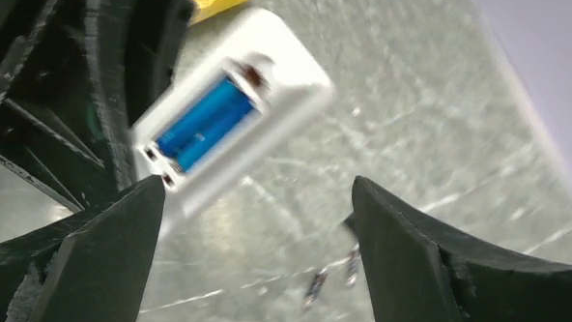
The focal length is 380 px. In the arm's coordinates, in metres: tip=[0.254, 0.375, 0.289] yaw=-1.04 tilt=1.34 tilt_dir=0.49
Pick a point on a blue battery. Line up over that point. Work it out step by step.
Blue battery: pixel (225, 93)
Spot straight below the gripper: (218, 274)
Error right in the image ≈ -0.014 m
Error up in the image ≈ 0.033 m
Image right, in the arm's axes = (cos(yaw), sin(yaw)) = (cos(-1.04), sin(-1.04)) = (0.506, -0.862)
Image up, in the arm's axes = (-sin(yaw), cos(yaw)) = (0.862, 0.506)
Move = error right × image right + error up × image up = -0.014 × (0.506, -0.862) + 0.033 × (0.862, 0.506) = (0.021, 0.029) m
Target = tip + move = (0.254, 0.375) + (0.021, 0.029) = (0.275, 0.404) m
Distance to move = √(0.021² + 0.029²) = 0.036 m
Lined up to begin with (within 0.02 m)? 0.036 ≥ 0.02, so no
